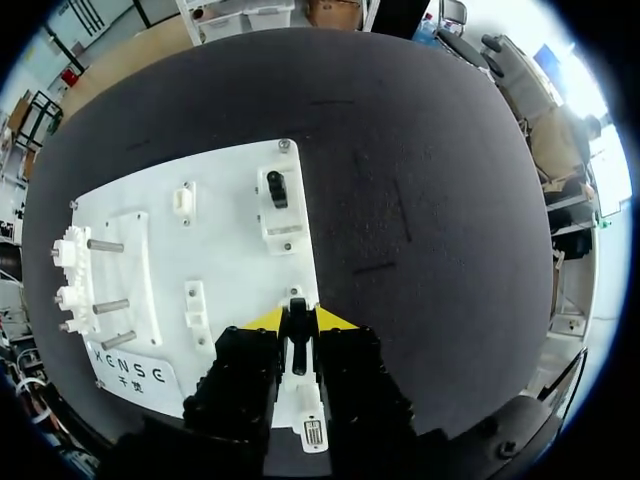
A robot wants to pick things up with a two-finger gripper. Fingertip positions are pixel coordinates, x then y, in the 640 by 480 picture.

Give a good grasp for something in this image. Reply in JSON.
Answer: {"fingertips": [[244, 207], [314, 188]]}

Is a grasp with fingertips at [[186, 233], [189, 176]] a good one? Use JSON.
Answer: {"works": true}

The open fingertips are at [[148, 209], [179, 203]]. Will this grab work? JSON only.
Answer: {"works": false, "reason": "finger_hits_object"}

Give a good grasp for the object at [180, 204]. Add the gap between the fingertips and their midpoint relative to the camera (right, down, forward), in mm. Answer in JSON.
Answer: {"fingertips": [[169, 207], [204, 200]], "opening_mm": 34, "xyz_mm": [-97, -24, 147]}

